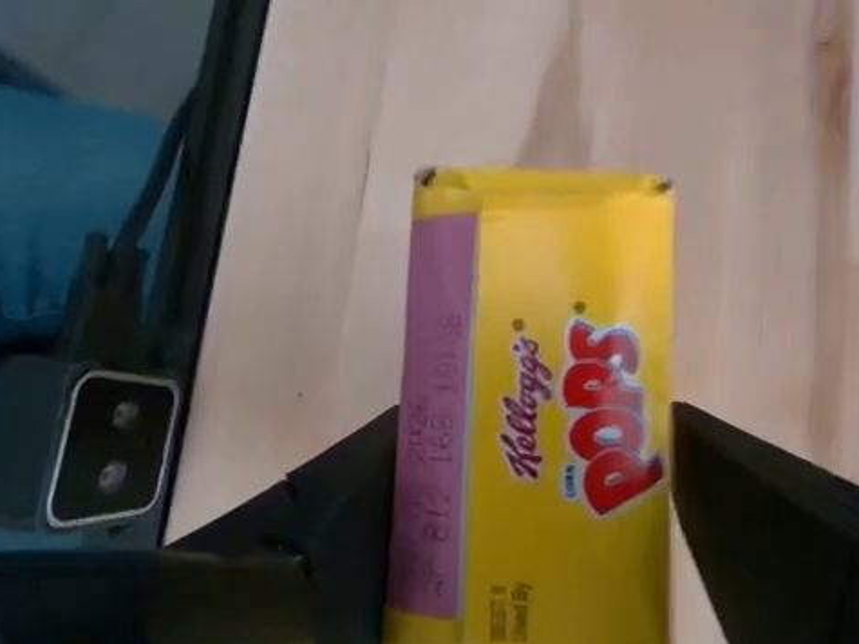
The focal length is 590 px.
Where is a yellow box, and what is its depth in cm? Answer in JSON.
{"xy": [527, 554], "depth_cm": 7.6}
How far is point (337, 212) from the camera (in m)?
0.220
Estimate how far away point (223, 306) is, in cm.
21.6
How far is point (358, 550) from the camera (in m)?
0.074
